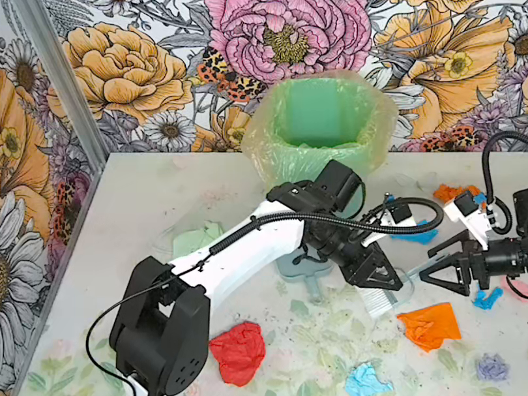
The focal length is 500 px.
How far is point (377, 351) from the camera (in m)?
0.917
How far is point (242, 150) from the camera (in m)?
0.897
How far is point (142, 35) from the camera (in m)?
1.010
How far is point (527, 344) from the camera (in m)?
0.935
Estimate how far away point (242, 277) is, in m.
0.575
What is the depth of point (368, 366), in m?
0.880
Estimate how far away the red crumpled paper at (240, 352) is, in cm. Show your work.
True span ≈ 9.6 cm
Endpoints: (230, 327), (251, 377)
Span in pixels = √((251 - 230)² + (377 - 327)²) = 54 px
Depth = focal length · true span / span in pixels = 500 · 9.6 / 54 = 88.9 cm
